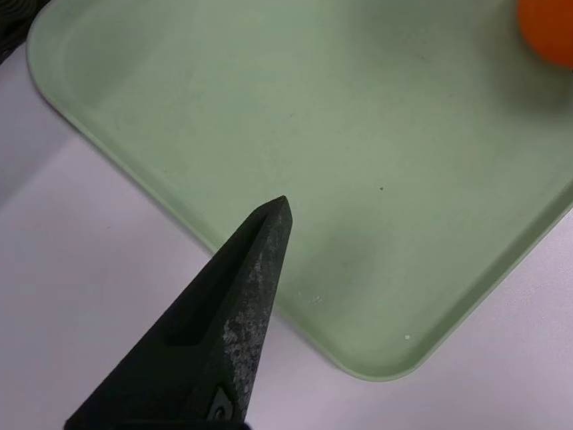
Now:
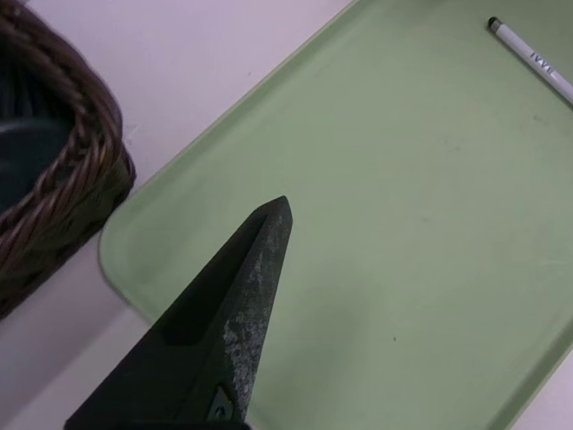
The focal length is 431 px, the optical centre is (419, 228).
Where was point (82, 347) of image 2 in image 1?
[25, 175]
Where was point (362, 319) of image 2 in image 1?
[344, 163]
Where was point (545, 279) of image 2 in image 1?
[547, 134]
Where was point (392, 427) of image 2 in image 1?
[374, 276]
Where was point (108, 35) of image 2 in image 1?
out of view
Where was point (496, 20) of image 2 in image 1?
out of view
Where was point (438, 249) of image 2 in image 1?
[432, 91]
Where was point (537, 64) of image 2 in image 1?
out of view
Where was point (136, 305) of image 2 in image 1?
[86, 133]
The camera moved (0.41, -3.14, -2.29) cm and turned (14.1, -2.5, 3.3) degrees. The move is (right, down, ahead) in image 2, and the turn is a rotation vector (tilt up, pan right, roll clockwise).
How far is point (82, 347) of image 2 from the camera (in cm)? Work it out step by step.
In image 1: (25, 175)
Lens distortion: too large to triangulate
Depth ≈ 26.0 cm
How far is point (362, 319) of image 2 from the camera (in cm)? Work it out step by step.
In image 1: (344, 163)
Lens distortion: small
Corrected for the turn = (344, 163) rotated by (-14.1, 2.5, -3.3) degrees = (363, 274)
Parallax in y = 274 - 319 = -45 px
Pixels from centre = 274 - 228 = 46 px
Depth = (focal length · move down - pixels from centre · move ahead) / parallax = (431 · (-3.14) - 46 · (-2.29)) / (-45) = (-1353.34 - (-105.34)) / (-45) = -1248 / (-45) = 27.7 cm
